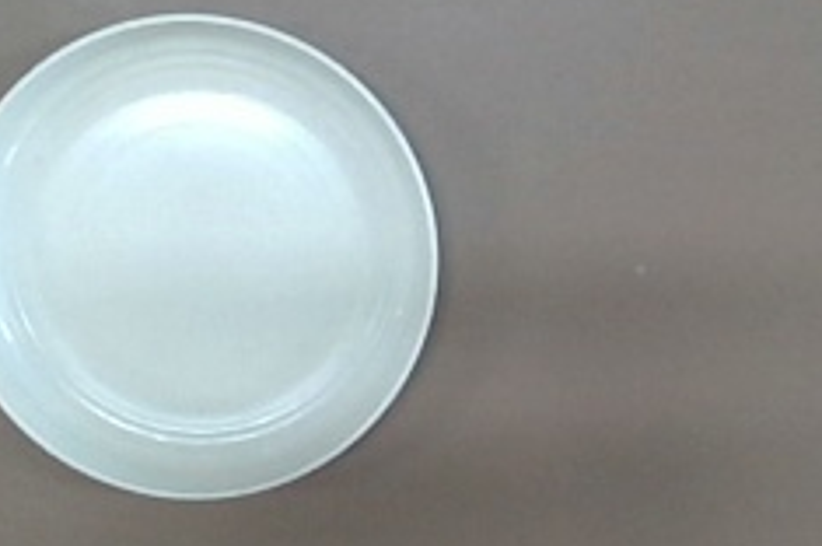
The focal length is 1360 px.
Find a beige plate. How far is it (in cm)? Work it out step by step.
Position in the image: (194, 257)
Edge pixels: (192, 15), (192, 498)
Span in pixels = 498 - 15 = 483 px
Physical span ≈ 19.9 cm
Distance = focal length · physical span / span in pixels = 1360 · 19.9 / 483 = 56.0 cm
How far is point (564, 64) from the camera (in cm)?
56.1
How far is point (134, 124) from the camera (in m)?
0.559
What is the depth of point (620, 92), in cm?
56.3
